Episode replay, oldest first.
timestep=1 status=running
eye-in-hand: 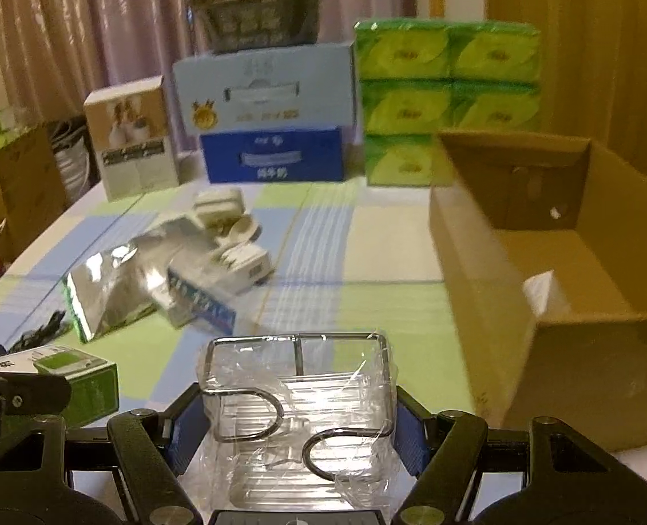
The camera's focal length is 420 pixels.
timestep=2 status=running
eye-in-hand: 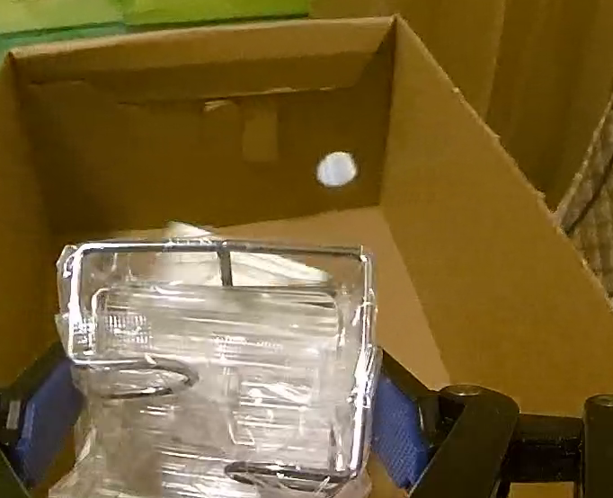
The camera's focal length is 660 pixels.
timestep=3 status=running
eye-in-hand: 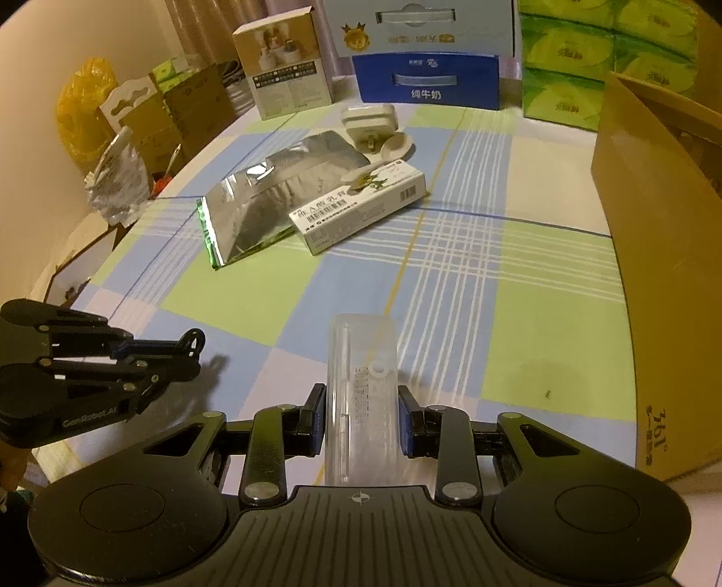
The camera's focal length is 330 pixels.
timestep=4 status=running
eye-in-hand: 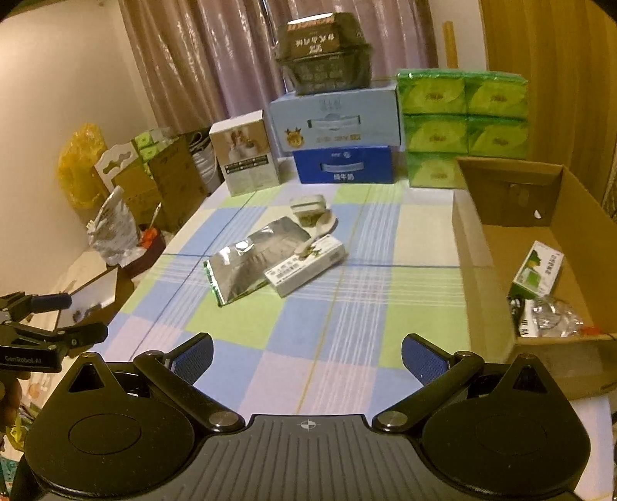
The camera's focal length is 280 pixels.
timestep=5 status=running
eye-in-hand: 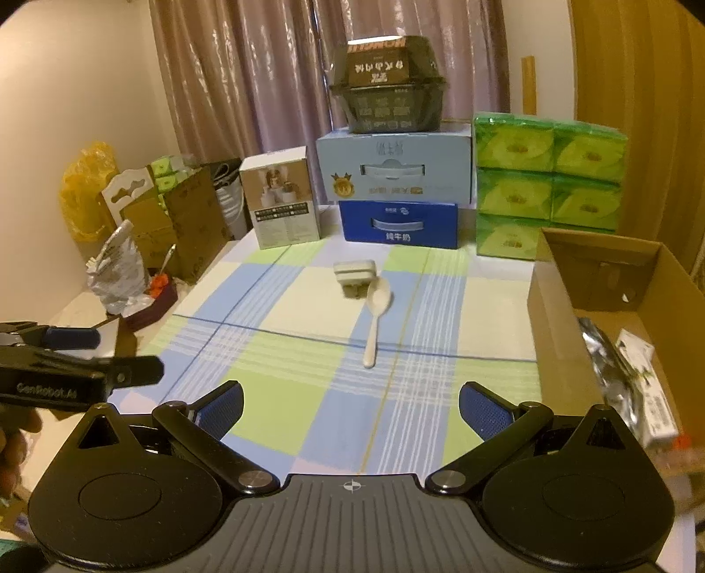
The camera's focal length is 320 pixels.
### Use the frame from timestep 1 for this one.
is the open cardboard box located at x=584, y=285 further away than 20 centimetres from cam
Yes.

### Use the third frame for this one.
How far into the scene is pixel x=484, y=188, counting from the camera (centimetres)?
29.6 centimetres, roughly.

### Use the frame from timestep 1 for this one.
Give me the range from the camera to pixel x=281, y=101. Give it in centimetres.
Close to 58.8 centimetres.

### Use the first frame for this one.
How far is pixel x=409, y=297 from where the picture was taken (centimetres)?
It's roughly 40.8 centimetres from the lens.

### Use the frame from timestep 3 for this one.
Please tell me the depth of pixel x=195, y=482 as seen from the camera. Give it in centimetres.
5.4 centimetres or so.

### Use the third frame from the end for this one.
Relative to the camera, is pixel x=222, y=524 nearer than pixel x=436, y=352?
Yes.

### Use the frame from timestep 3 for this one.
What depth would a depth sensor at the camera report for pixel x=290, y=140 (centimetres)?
Estimated at 43.6 centimetres.

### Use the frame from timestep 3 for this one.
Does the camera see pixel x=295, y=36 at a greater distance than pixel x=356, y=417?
Yes.

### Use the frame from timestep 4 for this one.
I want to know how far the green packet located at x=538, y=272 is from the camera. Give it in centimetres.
Roughly 29.5 centimetres from the viewpoint.

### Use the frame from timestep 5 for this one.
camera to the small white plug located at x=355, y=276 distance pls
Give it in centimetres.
47.8 centimetres or so.

